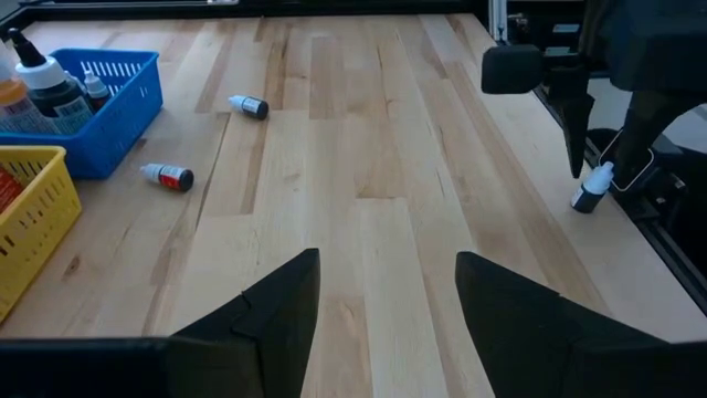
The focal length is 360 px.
- how far r the fingers from the blue tray seen at (99, 145)
In cm, please. Leave out the unit.
= 31.2
- Determine if the small bottle seen at (592, 189) is positioned left of the end effector. Reply YES or NO.
= NO
- How far in the gripper's pointing direction does the small bottle seen at (592, 189) lie beyond the fingertips? In cm, please. Leave out the unit.
= 17.7
